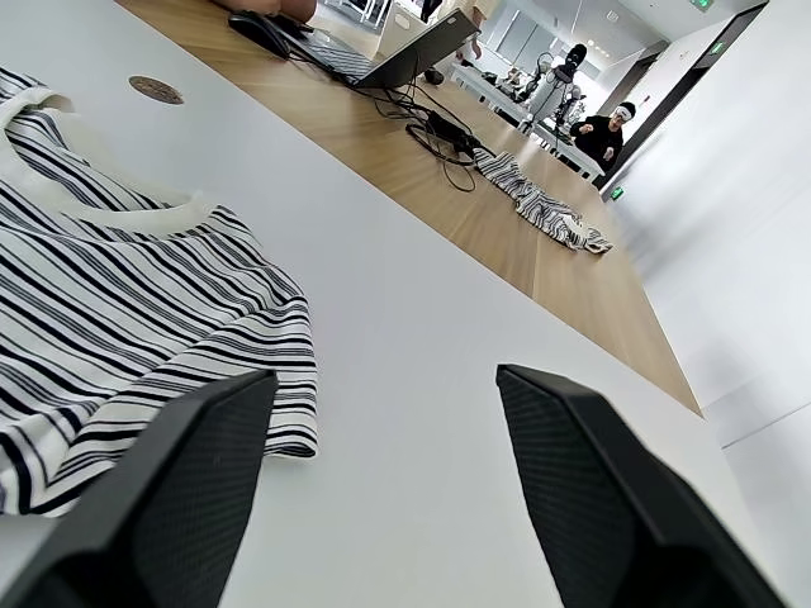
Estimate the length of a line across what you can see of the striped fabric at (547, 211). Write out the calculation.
True size ≈ 33.4 cm
Endpoints: (475, 150), (594, 252)
Size in pixels = sqrt((594 - 475)^2 + (252 - 150)^2) = 157 px
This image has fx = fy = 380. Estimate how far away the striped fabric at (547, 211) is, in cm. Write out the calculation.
Distance = focal length * true size / size in pixels = 380 * 33.4 / 157 = 80.8 cm
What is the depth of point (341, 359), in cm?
25.4
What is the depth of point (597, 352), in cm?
47.4
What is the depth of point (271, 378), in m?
0.098
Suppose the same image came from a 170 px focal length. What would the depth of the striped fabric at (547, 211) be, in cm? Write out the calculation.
Distance = focal length * true size / size in pixels = 170 * 33.4 / 157 = 36.2 cm
